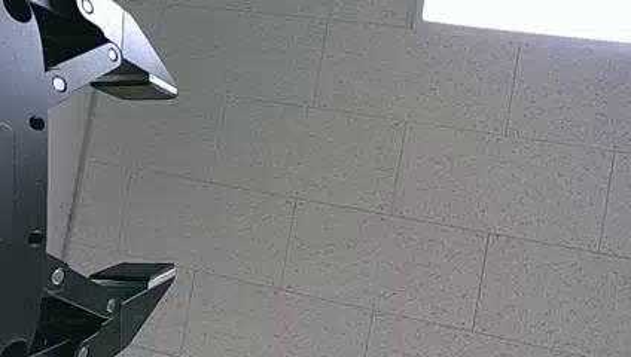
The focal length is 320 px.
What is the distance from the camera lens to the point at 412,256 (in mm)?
969

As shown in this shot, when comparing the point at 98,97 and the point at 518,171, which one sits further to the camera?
the point at 98,97

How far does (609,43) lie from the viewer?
92.1 centimetres

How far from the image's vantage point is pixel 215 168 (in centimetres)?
106.5

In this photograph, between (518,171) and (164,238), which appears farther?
(164,238)

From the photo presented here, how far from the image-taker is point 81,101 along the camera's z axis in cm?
108.9

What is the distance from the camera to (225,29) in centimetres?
108.5

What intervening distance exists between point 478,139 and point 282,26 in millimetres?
721

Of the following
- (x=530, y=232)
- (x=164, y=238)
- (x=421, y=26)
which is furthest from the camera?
(x=164, y=238)

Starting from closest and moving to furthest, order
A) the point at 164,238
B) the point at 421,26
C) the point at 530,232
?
1. the point at 530,232
2. the point at 421,26
3. the point at 164,238

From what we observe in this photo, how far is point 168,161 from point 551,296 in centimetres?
125.4

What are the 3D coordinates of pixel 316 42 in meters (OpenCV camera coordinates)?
(-0.003, -0.453, 1.041)

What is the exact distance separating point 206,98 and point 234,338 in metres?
0.791

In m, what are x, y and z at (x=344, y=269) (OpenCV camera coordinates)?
(0.085, 0.273, 0.992)

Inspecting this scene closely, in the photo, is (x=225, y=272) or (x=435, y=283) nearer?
(x=435, y=283)

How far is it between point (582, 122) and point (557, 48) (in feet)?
0.765

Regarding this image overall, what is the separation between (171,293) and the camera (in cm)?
105.8

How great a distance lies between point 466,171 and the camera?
961 mm

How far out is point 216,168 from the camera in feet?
3.490

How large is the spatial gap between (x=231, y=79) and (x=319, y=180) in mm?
452

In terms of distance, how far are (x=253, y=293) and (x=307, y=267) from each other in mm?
194

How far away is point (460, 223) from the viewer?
95.6 centimetres

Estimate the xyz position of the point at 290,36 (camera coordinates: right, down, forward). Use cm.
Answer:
(-8.6, -47.8, 105.3)
